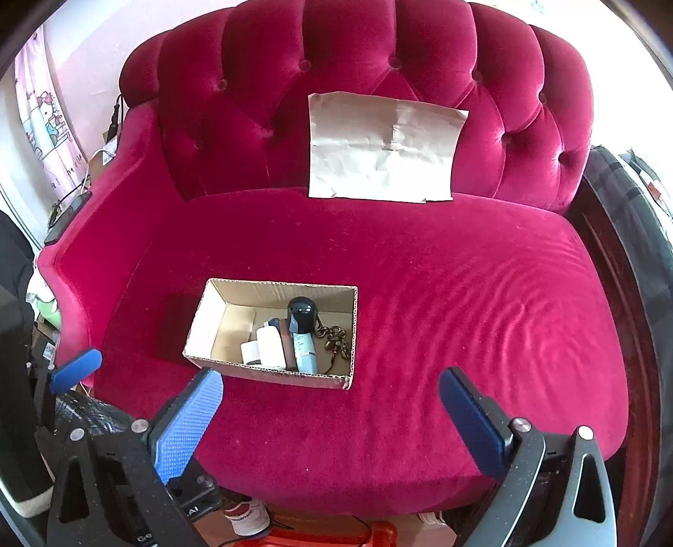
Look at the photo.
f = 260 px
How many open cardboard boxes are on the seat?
one
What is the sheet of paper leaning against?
the sofa's backrest
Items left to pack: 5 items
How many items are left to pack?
5 items
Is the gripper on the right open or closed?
open
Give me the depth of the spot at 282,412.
299 mm
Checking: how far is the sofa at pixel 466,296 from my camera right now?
384 mm
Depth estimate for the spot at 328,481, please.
250 mm
